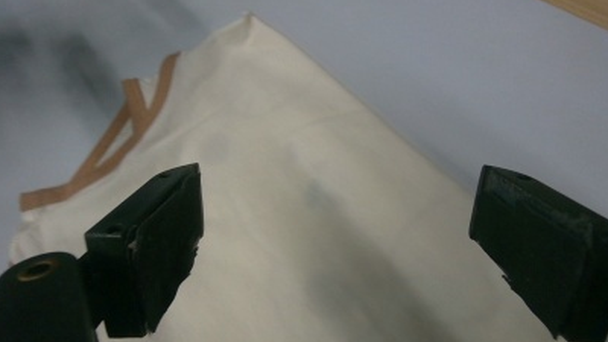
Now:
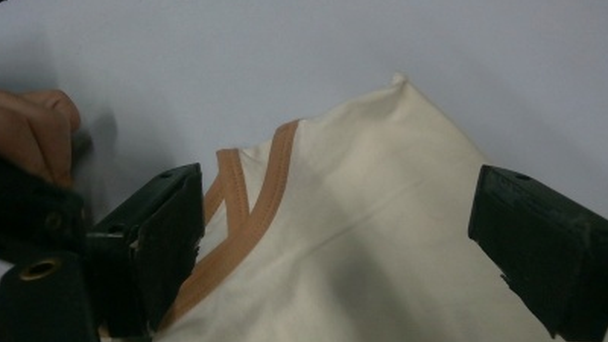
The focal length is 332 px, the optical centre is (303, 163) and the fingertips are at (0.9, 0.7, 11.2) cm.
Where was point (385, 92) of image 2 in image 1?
[238, 22]
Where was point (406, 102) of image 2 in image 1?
[253, 28]
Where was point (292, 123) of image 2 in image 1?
[174, 55]
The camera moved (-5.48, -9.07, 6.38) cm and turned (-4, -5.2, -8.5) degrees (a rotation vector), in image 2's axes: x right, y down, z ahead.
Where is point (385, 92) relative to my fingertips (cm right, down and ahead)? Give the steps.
Match in image 1: (238, 22)
Lens distortion: small
With the camera's turn undone = (238, 22) rotated by (4, 5.2, 8.5) degrees = (291, -11)
Disparity in y = -11 - 92 = -103 px
Pixels from centre = -11 - 163 = -174 px
Depth = (focal length · move down - pixels from centre · move ahead) / disparity = (332 · (-9.07) - (-174) · 6.38) / (-103) = (-3011.24 - (-1110.12)) / (-103) = -1901.12 / (-103) = 18.5 cm
Right of the camera = (x - centre x) · depth / focal length = (385 - 303) · 18.5 / 332 = 4.6 cm
Down from the camera = (y - centre y) · depth / focal length = (92 - 163) · 18.5 / 332 = -4.0 cm
From the fingertips = (right, down, depth) - fingertips = (4.6, -4.0, 18.5) - (0.9, 0.7, 11.2) = (3.7, -4.7, 7.3) cm
Between the fingers? no
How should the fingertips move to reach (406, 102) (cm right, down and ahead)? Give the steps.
Match in image 1: (253, 28)
Lens distortion: small
With the camera's turn undone = (253, 28) rotated by (4, 5.2, 8.5) degrees = (305, -3)
Disparity in y = -3 - 102 = -105 px
Pixels from centre = -3 - 163 = -166 px
Depth = (focal length · move down - pixels from centre · move ahead) / disparity = (332 · (-9.07) - (-166) · 6.38) / (-105) = (-3011.24 - (-1059.08)) / (-105) = -1952.16 / (-105) = 18.6 cm
Right of the camera = (x - centre x) · depth / focal length = (406 - 303) · 18.6 / 332 = 5.8 cm
Down from the camera = (y - centre y) · depth / focal length = (102 - 163) · 18.6 / 332 = -3.4 cm
From the fingertips = (right, down, depth) - fingertips = (5.8, -3.4, 18.6) - (0.9, 0.7, 11.2) = (4.9, -4.1, 7.4) cm
Between the fingers? no
